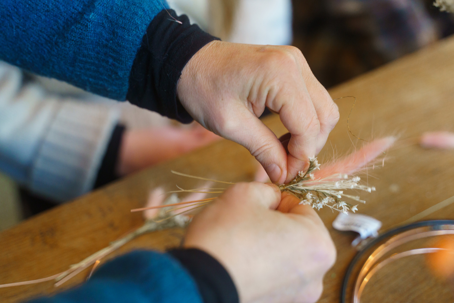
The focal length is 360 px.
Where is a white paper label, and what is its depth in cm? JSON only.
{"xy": [358, 224], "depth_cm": 25.7}
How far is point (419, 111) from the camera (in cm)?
34.1
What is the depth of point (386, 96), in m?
0.356
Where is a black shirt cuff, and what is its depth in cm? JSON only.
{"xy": [164, 64], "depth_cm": 22.5}
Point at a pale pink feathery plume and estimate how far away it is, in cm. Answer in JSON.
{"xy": [336, 178], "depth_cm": 24.2}
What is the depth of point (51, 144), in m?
0.367
